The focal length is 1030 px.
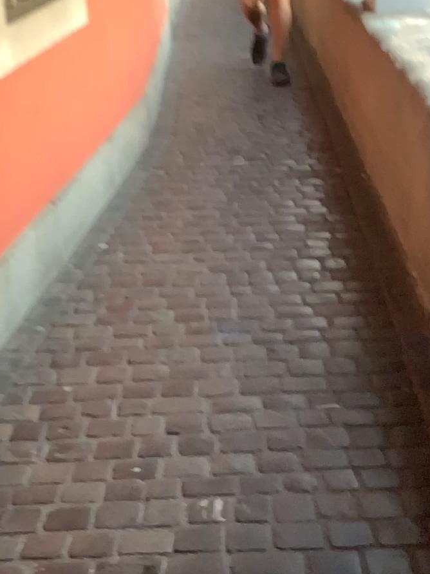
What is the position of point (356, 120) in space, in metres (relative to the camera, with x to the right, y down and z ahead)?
(0.60, -0.70, 4.32)

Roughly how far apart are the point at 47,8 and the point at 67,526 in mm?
1937

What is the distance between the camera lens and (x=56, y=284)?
11.3ft

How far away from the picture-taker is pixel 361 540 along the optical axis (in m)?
2.15

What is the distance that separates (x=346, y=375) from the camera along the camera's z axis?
110 inches

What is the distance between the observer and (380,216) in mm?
3873

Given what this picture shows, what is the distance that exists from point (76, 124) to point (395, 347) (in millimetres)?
1583

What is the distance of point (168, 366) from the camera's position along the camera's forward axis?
2892mm

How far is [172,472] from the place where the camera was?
2.41m

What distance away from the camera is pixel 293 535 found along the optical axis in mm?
2178

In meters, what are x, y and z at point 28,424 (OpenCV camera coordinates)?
(-0.47, 0.35, 2.64)

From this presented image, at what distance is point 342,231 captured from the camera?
149 inches

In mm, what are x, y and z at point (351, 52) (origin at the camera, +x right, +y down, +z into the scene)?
(592, -1013, 4419)

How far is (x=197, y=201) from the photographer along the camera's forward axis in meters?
4.15
